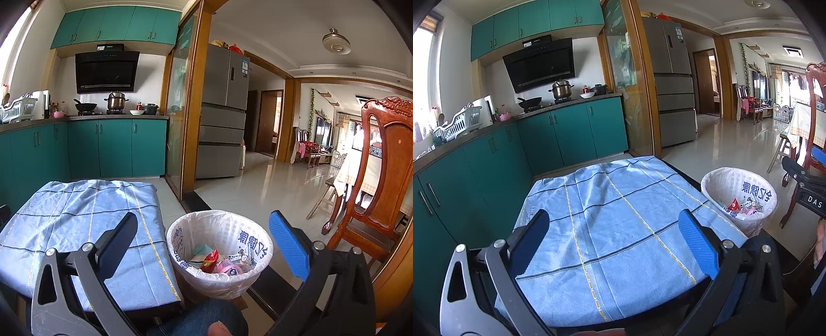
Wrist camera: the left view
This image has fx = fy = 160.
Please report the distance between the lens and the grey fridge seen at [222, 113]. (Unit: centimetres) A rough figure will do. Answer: 195
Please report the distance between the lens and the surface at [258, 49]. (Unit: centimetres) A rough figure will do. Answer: 249
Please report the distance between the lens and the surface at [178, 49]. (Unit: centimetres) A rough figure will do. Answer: 155
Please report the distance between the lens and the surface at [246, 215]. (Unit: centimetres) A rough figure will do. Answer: 142
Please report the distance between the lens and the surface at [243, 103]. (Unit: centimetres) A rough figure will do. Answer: 204
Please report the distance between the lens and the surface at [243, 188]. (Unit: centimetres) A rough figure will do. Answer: 200
